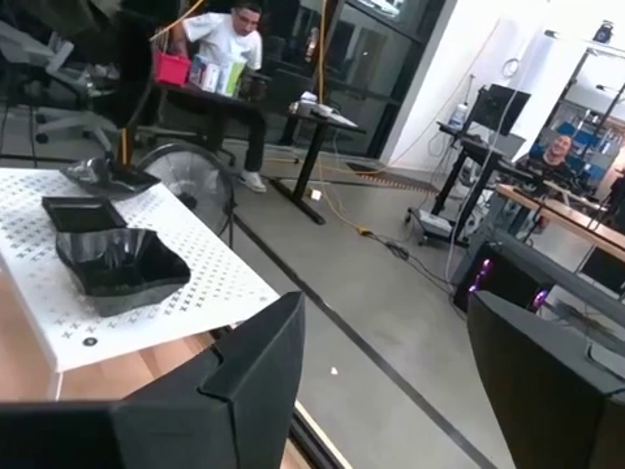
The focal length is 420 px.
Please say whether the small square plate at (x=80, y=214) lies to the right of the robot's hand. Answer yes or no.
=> No
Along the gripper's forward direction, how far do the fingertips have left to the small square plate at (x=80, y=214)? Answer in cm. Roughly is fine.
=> 31
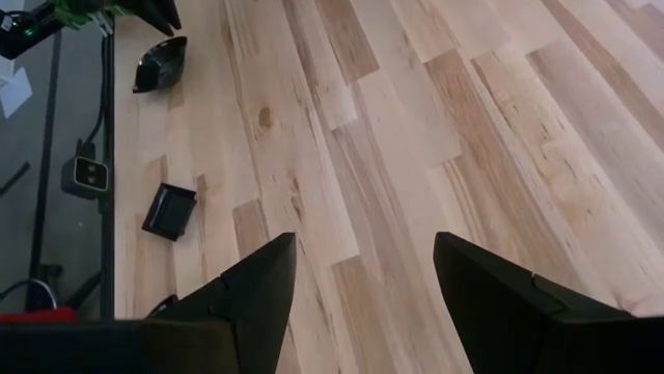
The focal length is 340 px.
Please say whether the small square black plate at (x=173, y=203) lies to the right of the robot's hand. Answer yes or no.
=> No
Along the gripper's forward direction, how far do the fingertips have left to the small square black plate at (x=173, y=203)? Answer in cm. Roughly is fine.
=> 28
